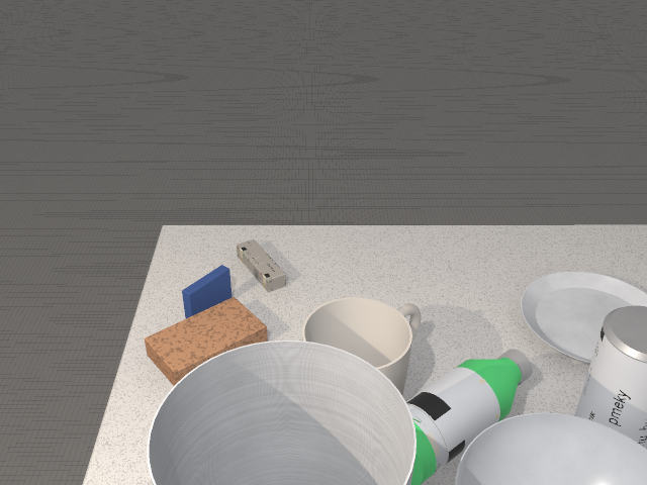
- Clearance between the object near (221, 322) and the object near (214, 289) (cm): 0.7 cm
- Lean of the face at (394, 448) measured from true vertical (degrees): 2°
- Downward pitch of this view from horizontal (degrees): 35°
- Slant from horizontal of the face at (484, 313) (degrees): 0°
